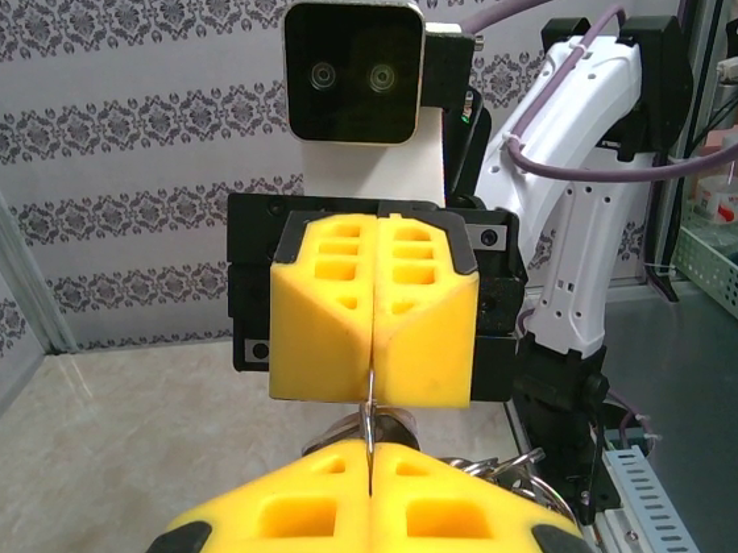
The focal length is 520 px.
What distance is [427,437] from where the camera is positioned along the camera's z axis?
24.36 inches

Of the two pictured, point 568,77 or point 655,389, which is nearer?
point 568,77

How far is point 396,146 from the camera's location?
6.67 inches

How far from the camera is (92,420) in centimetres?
70.8

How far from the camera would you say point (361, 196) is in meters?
0.183

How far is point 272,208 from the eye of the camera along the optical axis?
0.174 m

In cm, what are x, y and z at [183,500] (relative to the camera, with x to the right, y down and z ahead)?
(-20.9, 25.4, 57.9)

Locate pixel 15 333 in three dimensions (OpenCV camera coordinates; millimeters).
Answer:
(-576, 93, 832)

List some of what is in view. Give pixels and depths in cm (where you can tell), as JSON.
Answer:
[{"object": "keyring", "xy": [369, 418]}, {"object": "keys", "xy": [526, 461], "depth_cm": 55.3}]

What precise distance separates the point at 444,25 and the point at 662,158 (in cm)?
34.4

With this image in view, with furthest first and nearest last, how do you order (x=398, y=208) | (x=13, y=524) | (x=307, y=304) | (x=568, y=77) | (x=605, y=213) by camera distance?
(x=13, y=524), (x=605, y=213), (x=568, y=77), (x=398, y=208), (x=307, y=304)

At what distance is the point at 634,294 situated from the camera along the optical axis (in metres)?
0.813

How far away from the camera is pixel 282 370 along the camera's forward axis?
0.120 m

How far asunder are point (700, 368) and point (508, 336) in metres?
0.621

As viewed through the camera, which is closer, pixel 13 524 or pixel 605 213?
pixel 605 213

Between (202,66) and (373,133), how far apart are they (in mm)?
613

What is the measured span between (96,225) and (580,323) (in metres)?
0.716

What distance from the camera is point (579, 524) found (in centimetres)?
50.7
